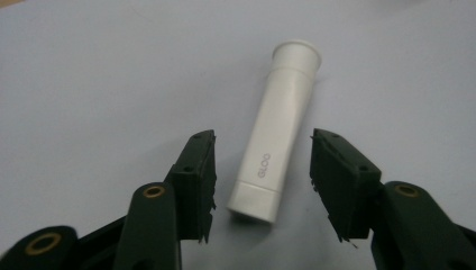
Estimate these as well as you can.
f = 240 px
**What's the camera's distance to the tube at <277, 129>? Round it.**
11 centimeters.

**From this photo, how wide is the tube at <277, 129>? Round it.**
2 centimeters.

